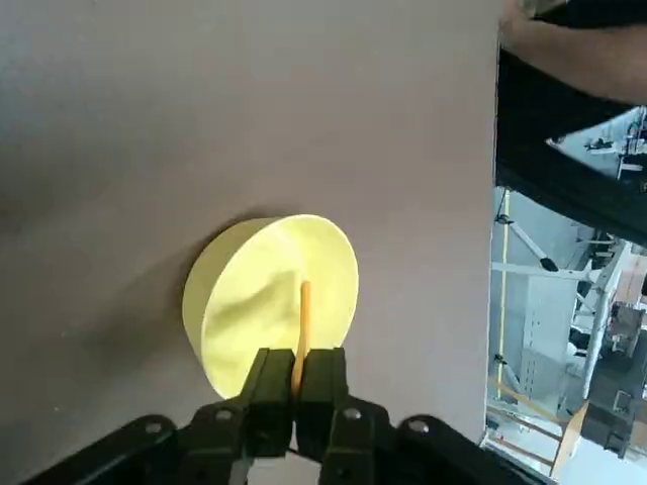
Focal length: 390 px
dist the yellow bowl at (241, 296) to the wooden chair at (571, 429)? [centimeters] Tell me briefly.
249.4 centimetres
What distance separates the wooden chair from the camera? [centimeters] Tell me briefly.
209.5 centimetres.
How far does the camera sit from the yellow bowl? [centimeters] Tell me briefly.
25.4 centimetres or so.
